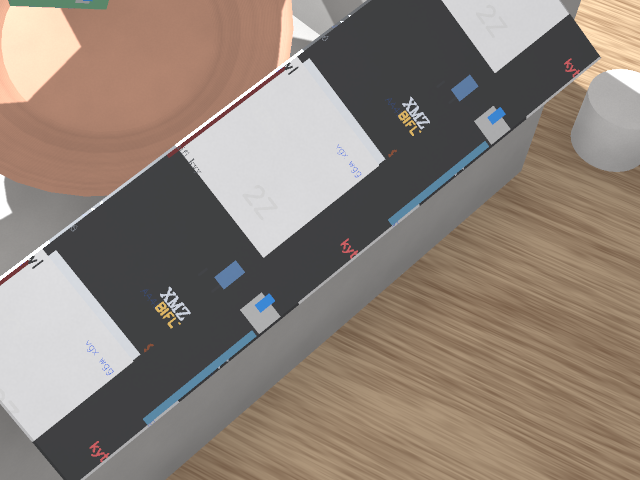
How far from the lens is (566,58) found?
0.292 m

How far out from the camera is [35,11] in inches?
19.72

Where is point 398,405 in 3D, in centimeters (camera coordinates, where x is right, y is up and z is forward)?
(3.5, -7.4, 43.9)

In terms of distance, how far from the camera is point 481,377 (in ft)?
1.474

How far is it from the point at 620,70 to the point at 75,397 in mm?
364

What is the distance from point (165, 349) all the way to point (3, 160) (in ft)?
0.758

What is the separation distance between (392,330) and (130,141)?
0.156 metres

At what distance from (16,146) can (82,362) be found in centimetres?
23.4

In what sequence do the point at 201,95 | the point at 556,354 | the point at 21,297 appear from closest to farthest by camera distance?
the point at 21,297
the point at 556,354
the point at 201,95

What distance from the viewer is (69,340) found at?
0.259 meters

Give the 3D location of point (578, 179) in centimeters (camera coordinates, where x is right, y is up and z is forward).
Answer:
(13.6, 3.2, 51.8)

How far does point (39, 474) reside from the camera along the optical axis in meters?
0.324

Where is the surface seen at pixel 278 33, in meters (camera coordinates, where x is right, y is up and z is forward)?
(-0.021, 0.103, 0.489)

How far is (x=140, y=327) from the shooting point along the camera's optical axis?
263 millimetres

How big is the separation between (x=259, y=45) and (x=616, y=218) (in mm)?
202

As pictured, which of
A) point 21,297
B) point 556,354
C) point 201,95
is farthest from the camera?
point 201,95

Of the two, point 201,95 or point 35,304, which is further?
point 201,95

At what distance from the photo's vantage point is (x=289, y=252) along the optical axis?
27.3 cm

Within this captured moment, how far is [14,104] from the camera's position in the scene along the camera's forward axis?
48.1cm

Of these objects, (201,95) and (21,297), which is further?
(201,95)

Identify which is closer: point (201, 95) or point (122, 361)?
point (122, 361)

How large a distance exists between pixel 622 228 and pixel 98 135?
0.267 metres

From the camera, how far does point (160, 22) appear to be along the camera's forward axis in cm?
50.3
